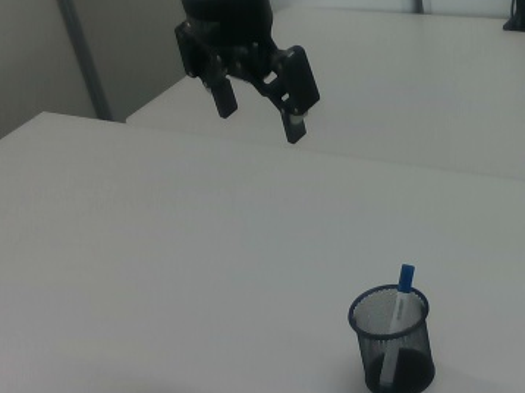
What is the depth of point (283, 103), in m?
0.828
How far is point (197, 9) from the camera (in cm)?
76.6
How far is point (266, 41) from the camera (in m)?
0.802
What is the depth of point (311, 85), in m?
0.820
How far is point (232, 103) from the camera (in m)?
0.912
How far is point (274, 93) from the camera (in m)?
0.825
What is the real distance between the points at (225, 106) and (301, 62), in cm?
13.7
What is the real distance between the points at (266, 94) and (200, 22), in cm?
9.0
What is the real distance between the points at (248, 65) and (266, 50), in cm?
2.3
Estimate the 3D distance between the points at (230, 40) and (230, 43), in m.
0.003
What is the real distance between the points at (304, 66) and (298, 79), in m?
0.014
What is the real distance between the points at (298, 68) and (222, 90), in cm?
12.6
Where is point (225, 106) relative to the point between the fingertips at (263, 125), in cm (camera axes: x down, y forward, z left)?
-2.0, 1.0, 4.0
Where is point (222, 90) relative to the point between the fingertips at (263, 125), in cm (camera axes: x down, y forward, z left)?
-3.5, -0.1, 4.1
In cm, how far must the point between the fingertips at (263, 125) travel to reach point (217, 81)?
6.2
